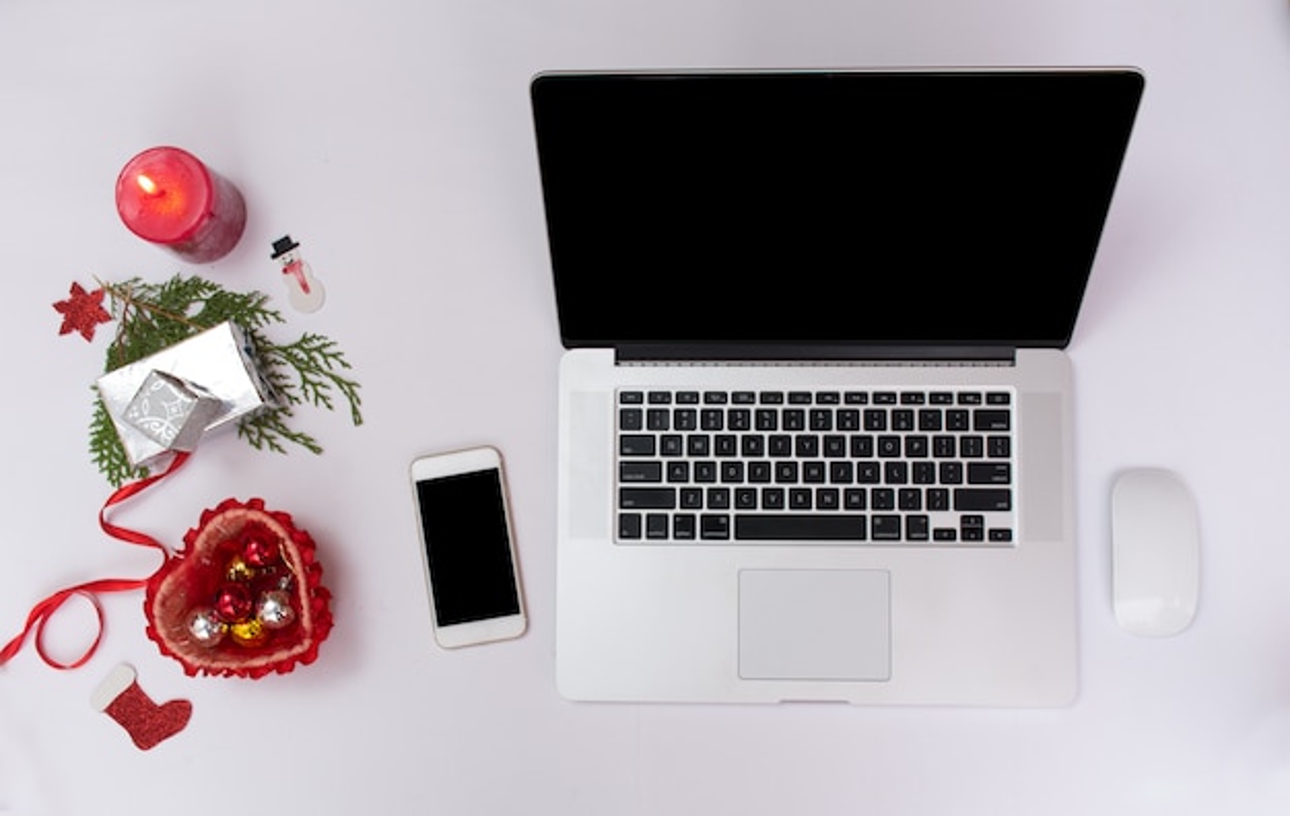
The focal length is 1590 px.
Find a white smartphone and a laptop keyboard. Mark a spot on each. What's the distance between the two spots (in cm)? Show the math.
White smartphone: pixel (468, 547), depth: about 109.9 cm
Laptop keyboard: pixel (819, 466), depth: about 108.1 cm
Difference in the image plane: about 24.6 cm
Depth difference = 109.9 - 108.1 = 1.8 cm
Total distance = sqrt(difference in the image plane^2 + depth difference^2) = sqrt(24.6^2 + 1.8^2) = 24.7 cm
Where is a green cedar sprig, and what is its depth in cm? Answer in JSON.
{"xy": [200, 314], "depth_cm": 112.7}
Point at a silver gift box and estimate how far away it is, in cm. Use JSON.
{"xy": [196, 367], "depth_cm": 108.9}
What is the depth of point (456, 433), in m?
1.114
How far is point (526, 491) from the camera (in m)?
1.108
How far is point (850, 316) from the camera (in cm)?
107.1
